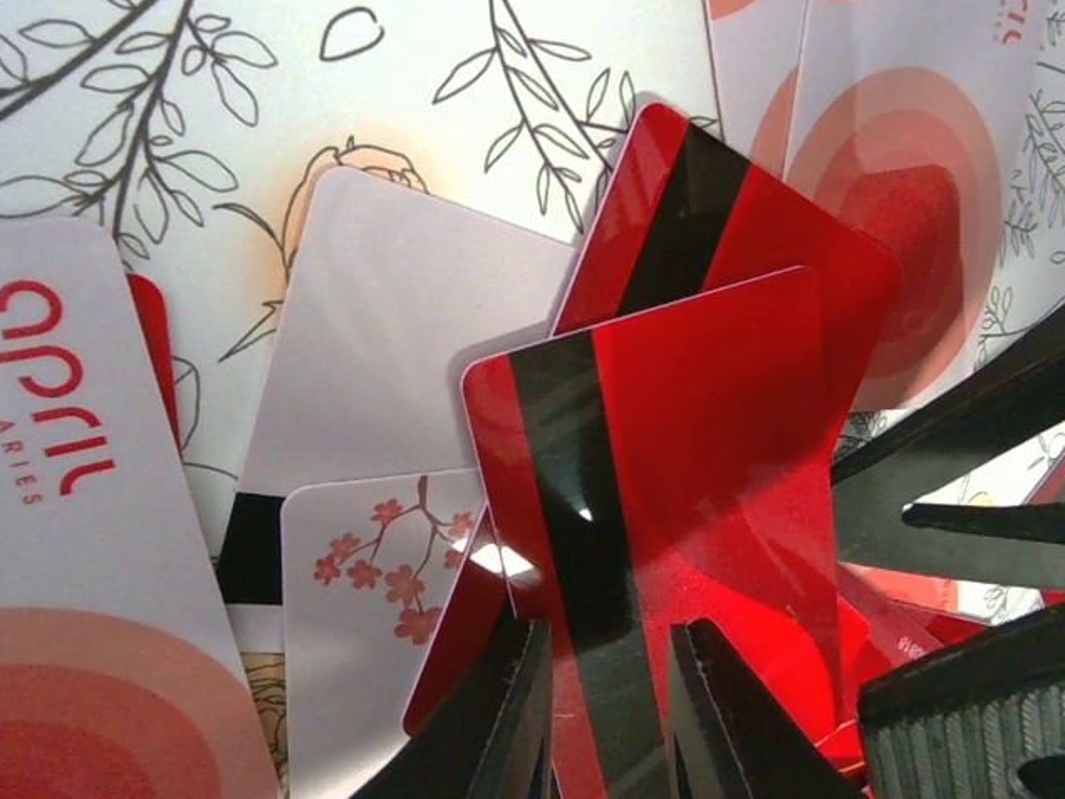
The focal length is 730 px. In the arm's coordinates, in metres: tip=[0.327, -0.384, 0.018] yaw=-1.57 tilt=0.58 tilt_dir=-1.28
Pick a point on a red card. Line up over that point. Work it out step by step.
Red card: at (656, 433)
Where the gripper would land: (587, 632)
Gap right in the image ≈ 0.011 m
Gap up in the image ≈ 0.027 m
Image right, in the arm's axes = (cos(yaw), sin(yaw)) = (cos(-1.57), sin(-1.57)) = (0.001, -1.000)
Image up, in the arm's axes = (-sin(yaw), cos(yaw)) = (1.000, 0.001)
Move = gap right * image right + gap up * image up = 0.011 * (0.001, -1.000) + 0.027 * (1.000, 0.001) = (0.027, -0.011) m
Goal = tip + move = (0.327, -0.384) + (0.027, -0.011) = (0.354, -0.395) m
Distance to move = sqrt(0.027^2 + (-0.011)^2) = 0.029 m
Already lined up (within 0.02 m)? 0.029 >= 0.02, so no
